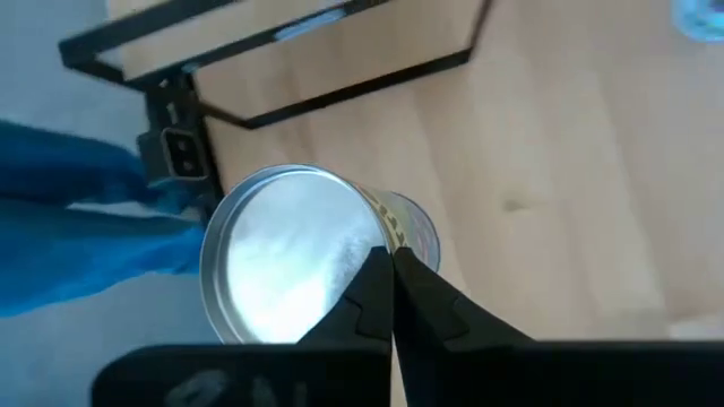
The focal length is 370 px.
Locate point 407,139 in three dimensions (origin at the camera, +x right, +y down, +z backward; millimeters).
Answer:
(40, -52, -313)

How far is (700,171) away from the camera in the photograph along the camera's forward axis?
0.899 ft

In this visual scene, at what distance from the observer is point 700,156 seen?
27.4cm

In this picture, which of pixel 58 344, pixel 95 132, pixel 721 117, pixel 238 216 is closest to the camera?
pixel 238 216

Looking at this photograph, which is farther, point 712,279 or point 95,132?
point 95,132

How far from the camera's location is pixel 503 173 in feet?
0.984

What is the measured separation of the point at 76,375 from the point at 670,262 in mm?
1826

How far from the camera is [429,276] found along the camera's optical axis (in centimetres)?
8.3

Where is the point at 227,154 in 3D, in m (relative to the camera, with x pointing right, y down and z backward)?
(-0.125, -0.044, -0.345)

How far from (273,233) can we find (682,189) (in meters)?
0.314

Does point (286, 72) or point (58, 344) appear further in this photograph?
point (58, 344)

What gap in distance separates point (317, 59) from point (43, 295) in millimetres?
584

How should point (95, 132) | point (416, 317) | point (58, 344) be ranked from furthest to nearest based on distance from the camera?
point (58, 344)
point (95, 132)
point (416, 317)

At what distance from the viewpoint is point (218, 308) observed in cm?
13.3

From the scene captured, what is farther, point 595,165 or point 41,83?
point 41,83

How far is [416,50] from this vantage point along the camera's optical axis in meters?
0.308

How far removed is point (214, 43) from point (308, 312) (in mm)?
139

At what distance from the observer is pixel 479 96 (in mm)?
301

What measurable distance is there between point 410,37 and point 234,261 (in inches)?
9.96

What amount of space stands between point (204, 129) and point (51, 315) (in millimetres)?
1554

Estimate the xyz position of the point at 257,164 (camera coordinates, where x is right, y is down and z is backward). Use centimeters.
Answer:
(-9.6, -3.4, -34.0)

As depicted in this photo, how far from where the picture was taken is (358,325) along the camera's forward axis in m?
0.061

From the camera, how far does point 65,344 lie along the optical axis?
138.2cm
